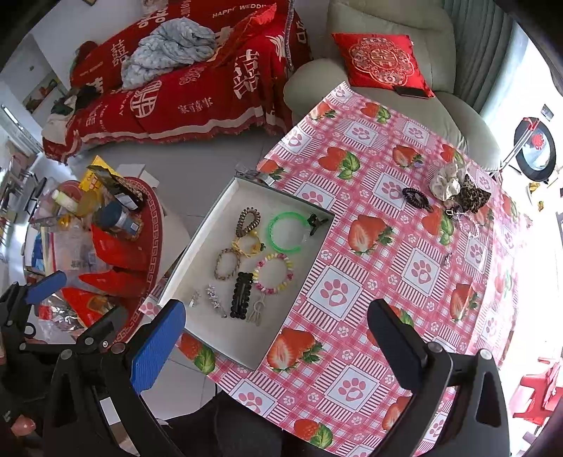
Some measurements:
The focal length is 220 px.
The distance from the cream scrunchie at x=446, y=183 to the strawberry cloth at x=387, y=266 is 25 cm.
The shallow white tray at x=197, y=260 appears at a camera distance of 39 cm.
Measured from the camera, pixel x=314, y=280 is 36 cm away.
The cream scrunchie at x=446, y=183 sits 36 cm from the camera.
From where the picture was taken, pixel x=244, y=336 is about 33 cm away.
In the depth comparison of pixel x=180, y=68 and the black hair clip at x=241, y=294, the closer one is the black hair clip at x=241, y=294.
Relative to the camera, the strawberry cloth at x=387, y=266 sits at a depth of 35 cm.
